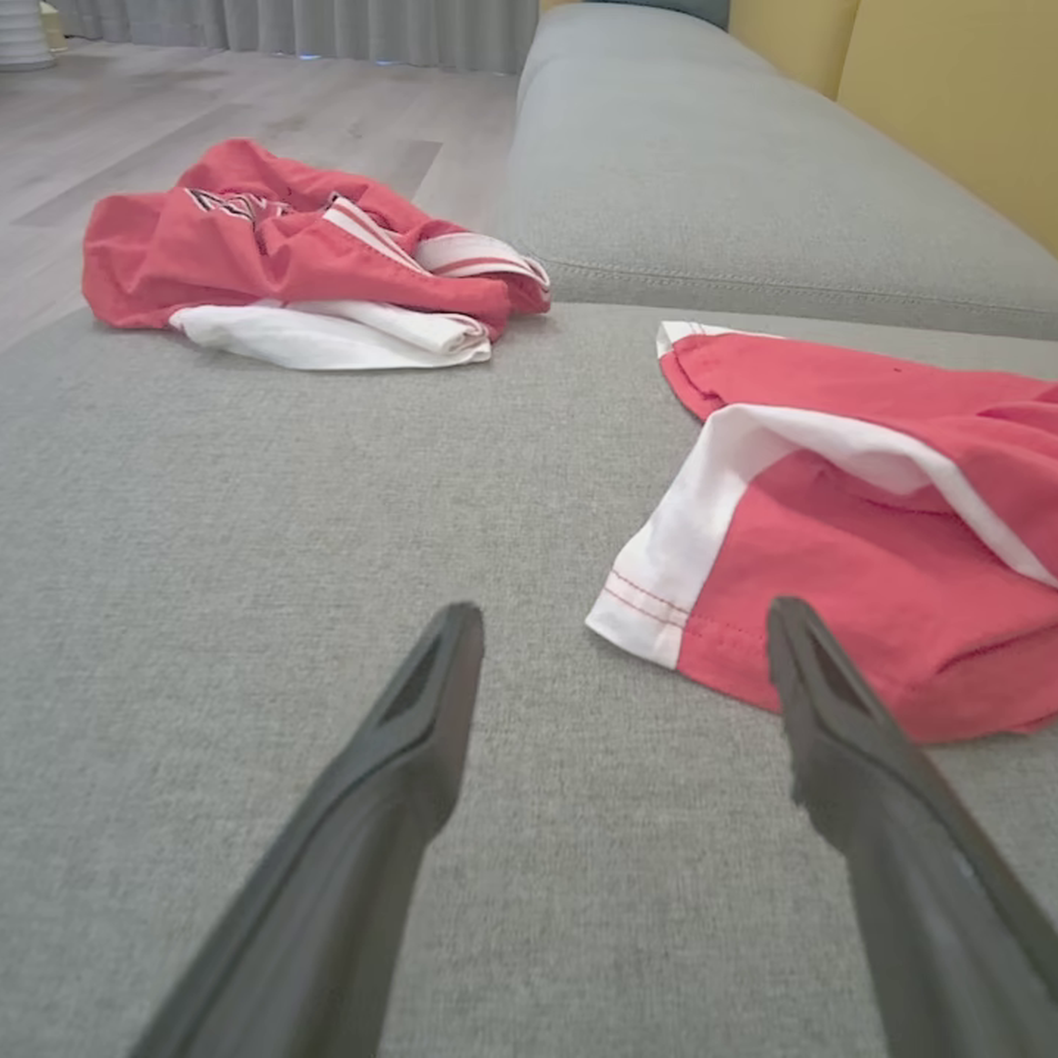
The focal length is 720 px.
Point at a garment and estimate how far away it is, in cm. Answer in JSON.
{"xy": [277, 258], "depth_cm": 31.8}
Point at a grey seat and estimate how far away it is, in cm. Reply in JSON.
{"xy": [36, 665], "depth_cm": 19.0}
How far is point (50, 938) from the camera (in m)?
0.145
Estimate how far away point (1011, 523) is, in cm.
19.9
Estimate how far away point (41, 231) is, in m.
1.357
